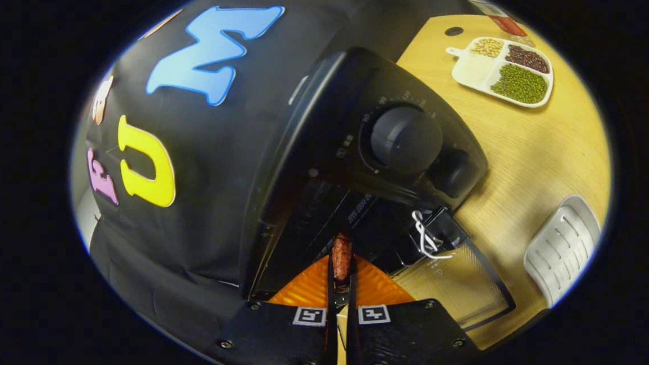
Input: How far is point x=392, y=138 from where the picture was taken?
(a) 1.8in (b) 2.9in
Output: b
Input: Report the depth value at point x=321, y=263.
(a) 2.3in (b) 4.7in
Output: b
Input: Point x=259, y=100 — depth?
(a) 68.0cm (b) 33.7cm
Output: b
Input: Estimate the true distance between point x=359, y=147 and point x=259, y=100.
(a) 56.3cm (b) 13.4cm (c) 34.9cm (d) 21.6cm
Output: c
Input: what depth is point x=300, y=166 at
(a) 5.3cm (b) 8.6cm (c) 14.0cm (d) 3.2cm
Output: b
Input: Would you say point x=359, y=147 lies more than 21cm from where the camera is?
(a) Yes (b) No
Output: b
